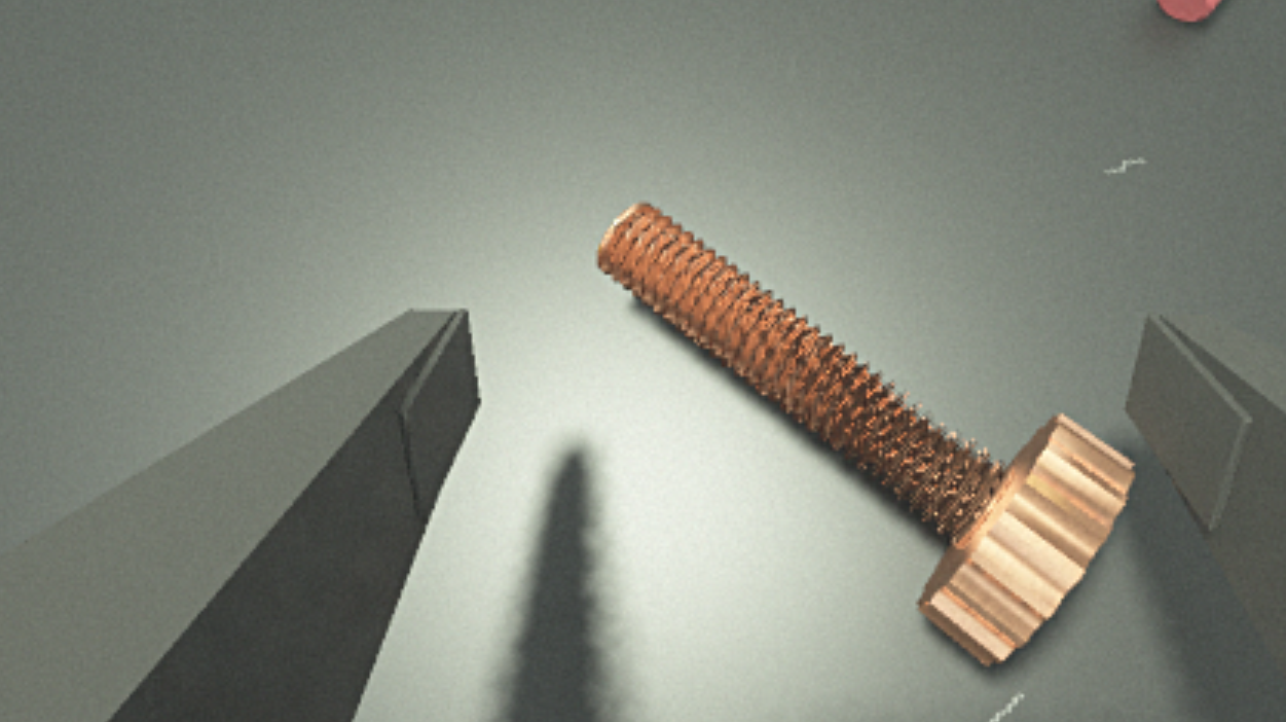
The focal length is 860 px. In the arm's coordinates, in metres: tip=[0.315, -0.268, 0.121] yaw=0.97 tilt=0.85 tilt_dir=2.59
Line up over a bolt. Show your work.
Bolt: pixel (865, 418)
Where the gripper would land if lowered straight down: (795, 429)
Gap right in the picture ≈ 0.010 m
Gap up in the picture ≈ -0.003 m
Picture right, in the arm's axes = (cos(yaw), sin(yaw)) = (cos(0.97), sin(0.97)) = (0.565, 0.825)
Picture up, in the arm's axes = (-sin(yaw), cos(yaw)) = (-0.825, 0.565)
Move = gap right × picture right + gap up × picture up = 0.010 × (0.565, 0.825) + (-0.003) × (-0.825, 0.565) = (0.008, 0.007) m
New position = tip + move = (0.315, -0.268) + (0.008, 0.007) = (0.323, -0.261) m
Distance to move = √(0.008² + 0.007²) = 0.011 m
Lined up before the move (within 0.02 m)? 0.011 < 0.02, so yes
